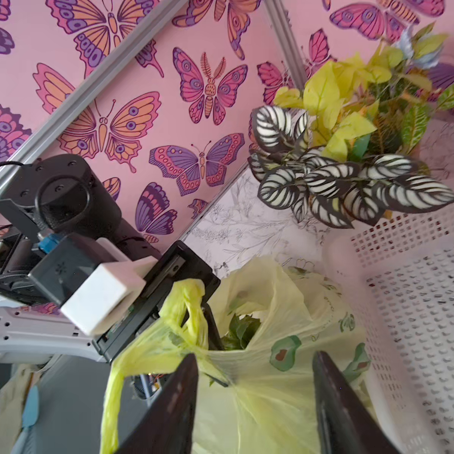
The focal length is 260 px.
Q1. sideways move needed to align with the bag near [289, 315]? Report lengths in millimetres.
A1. 27 millimetres right

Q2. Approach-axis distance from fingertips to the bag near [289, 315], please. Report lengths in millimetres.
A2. 88 millimetres

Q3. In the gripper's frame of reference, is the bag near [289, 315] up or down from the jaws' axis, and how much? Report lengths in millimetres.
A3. 63 millimetres down

